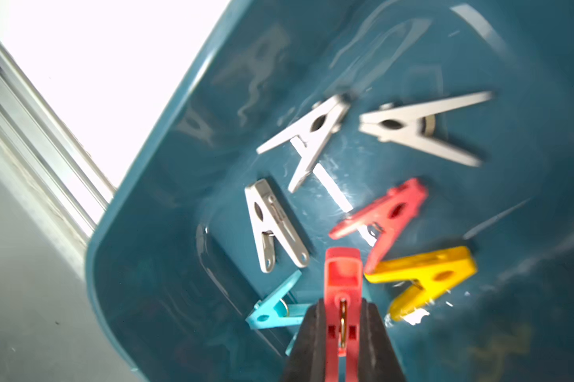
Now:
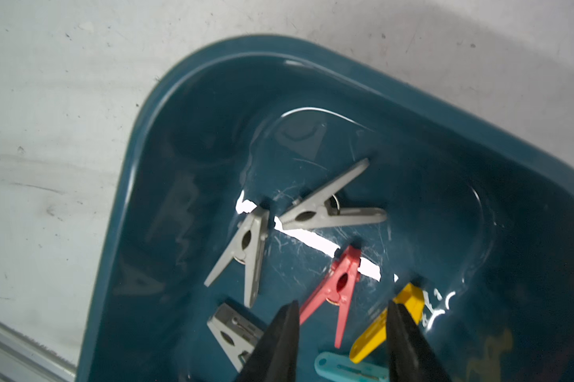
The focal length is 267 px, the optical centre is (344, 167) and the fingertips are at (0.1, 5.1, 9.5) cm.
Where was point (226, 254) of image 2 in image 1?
[290, 130]
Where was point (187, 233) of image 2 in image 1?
[266, 86]
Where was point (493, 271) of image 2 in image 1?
[560, 270]
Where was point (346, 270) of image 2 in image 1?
[405, 202]
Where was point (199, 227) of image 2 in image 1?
[275, 87]
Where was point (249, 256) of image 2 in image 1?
[313, 142]
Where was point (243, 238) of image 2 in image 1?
[315, 121]
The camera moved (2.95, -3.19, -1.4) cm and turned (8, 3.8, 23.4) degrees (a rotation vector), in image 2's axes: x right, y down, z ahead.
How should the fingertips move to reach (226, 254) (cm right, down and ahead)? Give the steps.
Match in image 1: (290, 130)
Lens distortion: small, but non-square pixels can throw off triangulation
Depth by eye ≈ 15.2 cm
Right of the camera ≈ -6.7 cm
Down from the camera ≈ 4.7 cm
Offset = (right, down, depth) - fingertips = (-6.7, 4.7, 15.2) - (0.1, 5.1, 9.5) = (-6.8, -0.4, 5.7) cm
If I closed now, would that point be between the fingertips? no
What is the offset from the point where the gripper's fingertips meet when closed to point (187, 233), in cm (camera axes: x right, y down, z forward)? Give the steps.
Match in image 1: (266, 86)
Lens distortion: small, but non-square pixels can throw off triangulation
Depth by eye ≈ 13.8 cm
Right of the camera ≈ -8.1 cm
Down from the camera ≈ 3.2 cm
Offset = (right, down, depth) - fingertips = (-8.1, 3.2, 13.8) - (0.1, 5.1, 9.5) = (-8.2, -1.9, 4.3) cm
If I closed now, would that point be between the fingertips? no
